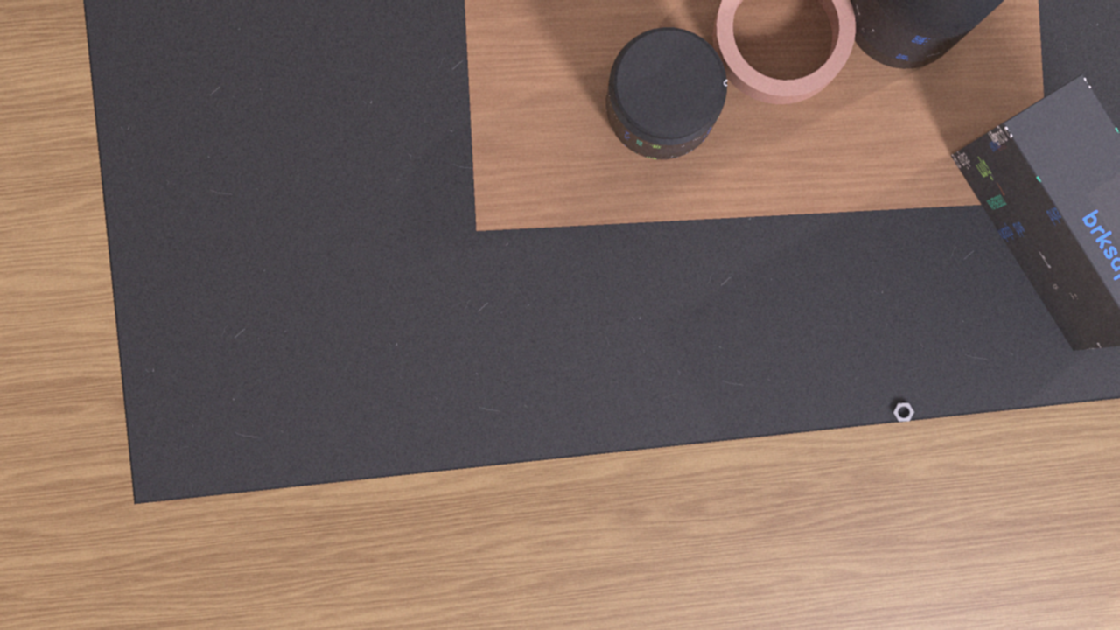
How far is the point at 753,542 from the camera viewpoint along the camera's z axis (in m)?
2.73

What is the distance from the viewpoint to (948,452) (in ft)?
8.97

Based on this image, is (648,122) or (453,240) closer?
(648,122)

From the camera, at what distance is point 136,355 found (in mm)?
1845

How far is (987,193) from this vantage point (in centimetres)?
180.5

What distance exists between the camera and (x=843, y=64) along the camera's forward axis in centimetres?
180.4

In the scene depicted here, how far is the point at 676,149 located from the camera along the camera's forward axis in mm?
1775

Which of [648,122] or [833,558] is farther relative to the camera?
[833,558]

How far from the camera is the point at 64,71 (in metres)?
2.75

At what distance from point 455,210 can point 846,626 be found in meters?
1.04

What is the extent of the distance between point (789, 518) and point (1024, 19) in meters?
0.98

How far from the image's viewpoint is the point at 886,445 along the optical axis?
8.974 feet

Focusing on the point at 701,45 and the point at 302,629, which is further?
the point at 302,629

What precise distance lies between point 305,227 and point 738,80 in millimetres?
331

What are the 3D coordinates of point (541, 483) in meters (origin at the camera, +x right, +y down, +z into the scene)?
(-0.020, 0.181, 2.734)

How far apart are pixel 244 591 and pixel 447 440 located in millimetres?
946

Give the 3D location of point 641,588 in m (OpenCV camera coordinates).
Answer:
(0.088, 0.294, 2.730)
